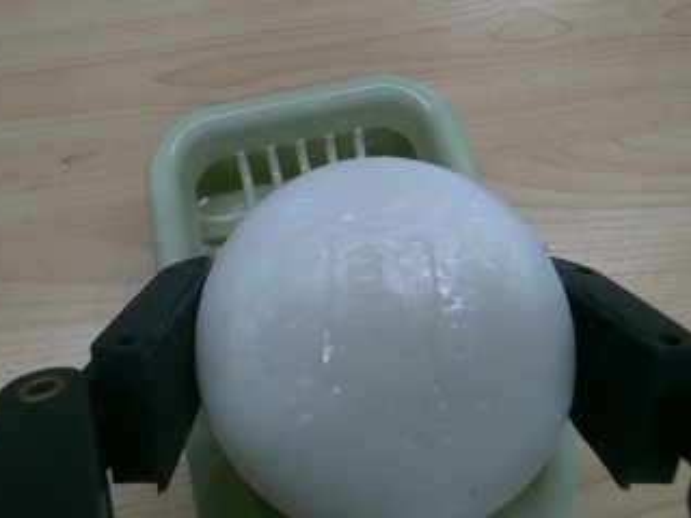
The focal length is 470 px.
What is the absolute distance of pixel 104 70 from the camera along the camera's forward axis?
0.532 ft

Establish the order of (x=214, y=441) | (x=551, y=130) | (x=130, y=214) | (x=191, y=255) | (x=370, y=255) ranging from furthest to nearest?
(x=551, y=130) → (x=130, y=214) → (x=191, y=255) → (x=214, y=441) → (x=370, y=255)

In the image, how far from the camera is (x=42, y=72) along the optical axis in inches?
6.30

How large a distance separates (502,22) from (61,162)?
167mm

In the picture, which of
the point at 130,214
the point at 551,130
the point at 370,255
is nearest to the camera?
the point at 370,255

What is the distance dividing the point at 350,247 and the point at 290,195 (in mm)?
16

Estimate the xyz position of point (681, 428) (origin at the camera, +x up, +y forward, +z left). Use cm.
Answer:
(-2.5, 7.0, -4.9)

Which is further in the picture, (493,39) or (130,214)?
(493,39)

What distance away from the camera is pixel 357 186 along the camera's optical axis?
0.081 metres

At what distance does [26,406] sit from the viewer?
2.29 inches

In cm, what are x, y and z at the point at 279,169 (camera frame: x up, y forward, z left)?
(2.7, 14.0, 2.0)

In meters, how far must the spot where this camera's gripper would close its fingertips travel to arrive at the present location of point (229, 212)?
0.048

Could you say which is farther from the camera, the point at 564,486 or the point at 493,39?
the point at 493,39

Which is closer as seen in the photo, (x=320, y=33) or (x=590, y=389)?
(x=590, y=389)

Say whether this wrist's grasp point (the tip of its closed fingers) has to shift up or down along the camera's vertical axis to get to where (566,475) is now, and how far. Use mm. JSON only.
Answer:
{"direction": "down", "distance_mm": 40}

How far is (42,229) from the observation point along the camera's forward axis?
0.474 feet

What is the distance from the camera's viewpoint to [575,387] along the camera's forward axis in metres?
0.085

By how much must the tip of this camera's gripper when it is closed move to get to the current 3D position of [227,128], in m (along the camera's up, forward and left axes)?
(0.043, 0.013, 0.036)

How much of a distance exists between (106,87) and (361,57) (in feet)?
0.300

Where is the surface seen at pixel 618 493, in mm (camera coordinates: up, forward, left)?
(-67, 136, -77)

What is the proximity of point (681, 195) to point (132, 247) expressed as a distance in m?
0.184

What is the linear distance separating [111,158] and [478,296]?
0.134 meters

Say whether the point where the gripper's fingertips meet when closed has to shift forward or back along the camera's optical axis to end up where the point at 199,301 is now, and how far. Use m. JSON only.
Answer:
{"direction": "back", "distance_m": 0.032}

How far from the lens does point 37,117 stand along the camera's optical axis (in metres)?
0.155

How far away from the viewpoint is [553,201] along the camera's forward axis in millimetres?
161

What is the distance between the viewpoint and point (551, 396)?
74 millimetres

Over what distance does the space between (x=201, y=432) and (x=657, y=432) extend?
8.0 cm
